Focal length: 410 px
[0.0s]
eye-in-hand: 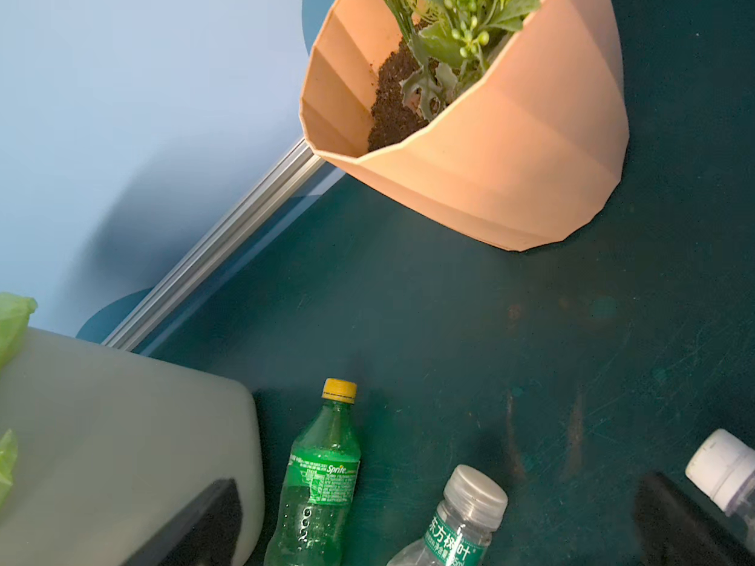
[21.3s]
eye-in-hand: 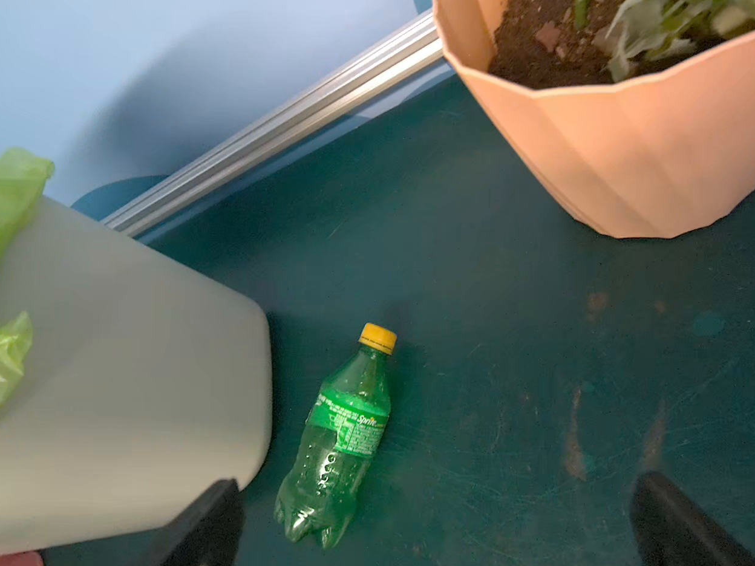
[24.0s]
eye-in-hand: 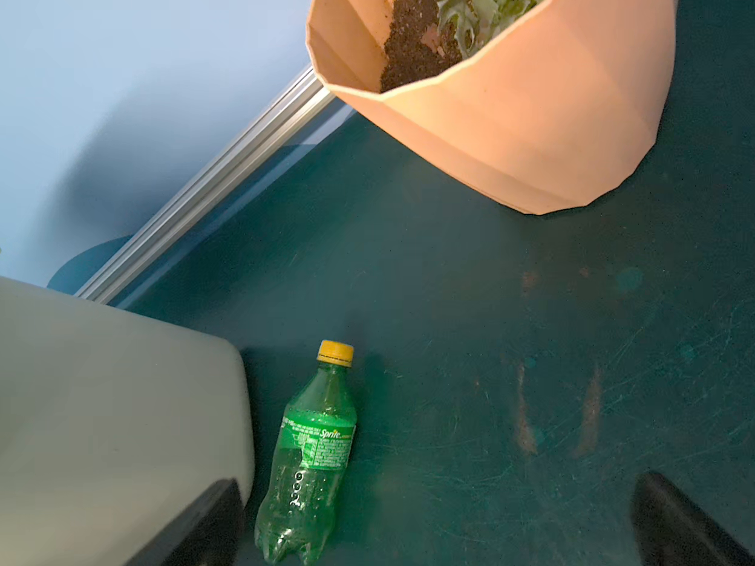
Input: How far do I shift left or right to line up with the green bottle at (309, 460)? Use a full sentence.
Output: Compared with the fingertips, the green bottle at (309, 460) sits off to the side by 87 millimetres left.
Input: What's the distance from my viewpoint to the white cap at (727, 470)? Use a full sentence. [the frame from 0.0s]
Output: The distance between the lens and the white cap at (727, 470) is 190 millimetres.
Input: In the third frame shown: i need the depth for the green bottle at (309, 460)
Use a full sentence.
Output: The camera depth at the green bottle at (309, 460) is 318 millimetres.
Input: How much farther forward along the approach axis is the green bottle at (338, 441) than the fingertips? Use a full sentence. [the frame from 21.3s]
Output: In the gripper's forward direction, the gap from the tips to the green bottle at (338, 441) measures 159 millimetres.
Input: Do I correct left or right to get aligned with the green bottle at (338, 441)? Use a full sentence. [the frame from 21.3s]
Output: To line up with the green bottle at (338, 441), the gripper must shift left.
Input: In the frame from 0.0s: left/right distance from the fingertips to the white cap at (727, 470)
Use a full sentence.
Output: Measured left/right from the fingertips, the white cap at (727, 470) sits 144 millimetres right.
